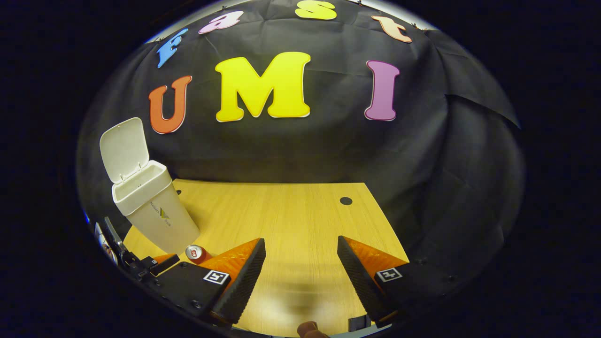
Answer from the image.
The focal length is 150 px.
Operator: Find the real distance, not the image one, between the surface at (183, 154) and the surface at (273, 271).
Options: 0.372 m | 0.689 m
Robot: 0.689 m
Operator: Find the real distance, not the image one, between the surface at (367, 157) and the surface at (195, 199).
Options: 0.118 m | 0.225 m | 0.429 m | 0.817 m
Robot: 0.817 m
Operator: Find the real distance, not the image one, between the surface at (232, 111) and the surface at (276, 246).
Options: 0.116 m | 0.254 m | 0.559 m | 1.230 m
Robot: 0.559 m
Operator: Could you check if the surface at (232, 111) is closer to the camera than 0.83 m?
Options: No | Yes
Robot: Yes
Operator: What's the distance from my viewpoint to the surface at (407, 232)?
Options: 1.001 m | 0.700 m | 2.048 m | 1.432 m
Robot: 0.700 m
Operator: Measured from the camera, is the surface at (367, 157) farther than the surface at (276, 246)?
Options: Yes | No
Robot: Yes
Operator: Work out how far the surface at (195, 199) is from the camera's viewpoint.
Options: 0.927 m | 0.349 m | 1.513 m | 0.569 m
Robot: 0.569 m
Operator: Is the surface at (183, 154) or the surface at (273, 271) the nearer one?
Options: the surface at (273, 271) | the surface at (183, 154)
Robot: the surface at (273, 271)
